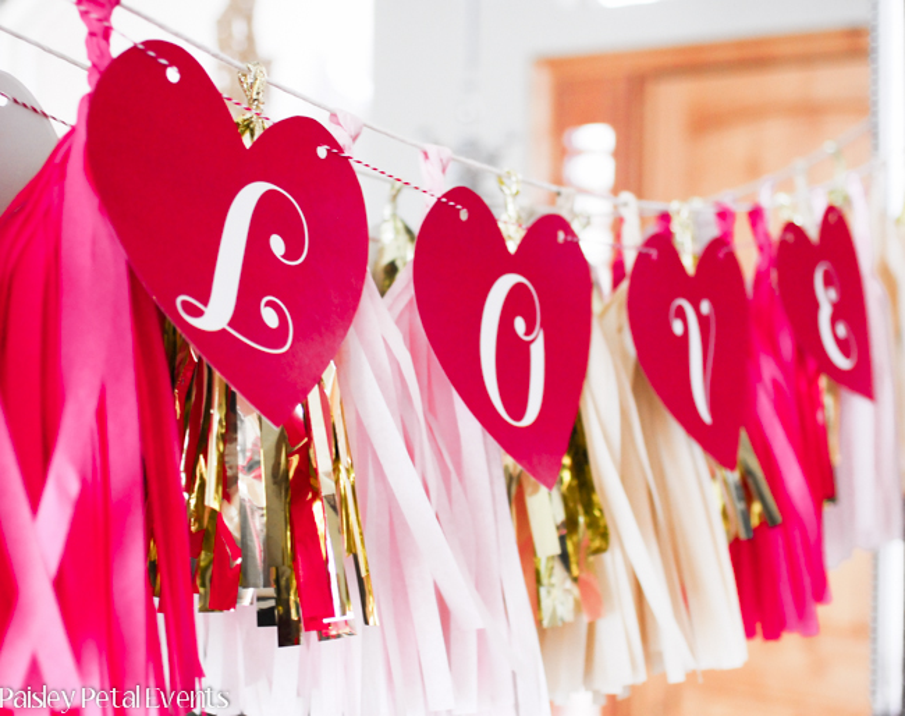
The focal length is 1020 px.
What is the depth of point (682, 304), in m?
0.76
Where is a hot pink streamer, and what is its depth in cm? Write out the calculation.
Pixel: (784, 465)
Edges: (759, 206), (788, 628)
Span in pixels = sqrt((788 - 759)^2 + (628 - 206)^2) = 423 px
Actual span: about 34.0 cm
Depth = focal length * actual span / span in pixels = 1020 * 34.0 / 423 = 82.0 cm
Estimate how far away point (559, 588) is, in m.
0.69
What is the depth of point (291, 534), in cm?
55.4
